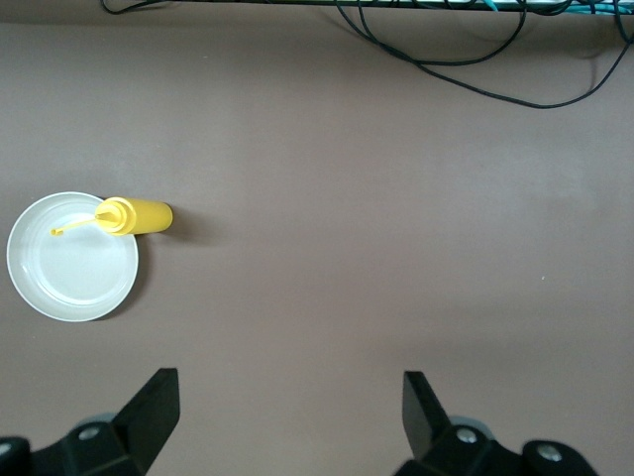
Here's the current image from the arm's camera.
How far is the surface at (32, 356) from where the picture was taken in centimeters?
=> Roughly 61.2 cm.
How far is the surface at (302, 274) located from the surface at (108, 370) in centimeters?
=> Roughly 35.2 cm.
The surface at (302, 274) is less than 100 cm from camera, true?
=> Yes.
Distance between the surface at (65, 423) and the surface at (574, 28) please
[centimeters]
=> Roughly 103.3 cm.
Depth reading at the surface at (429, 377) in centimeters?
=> Roughly 62.3 cm.
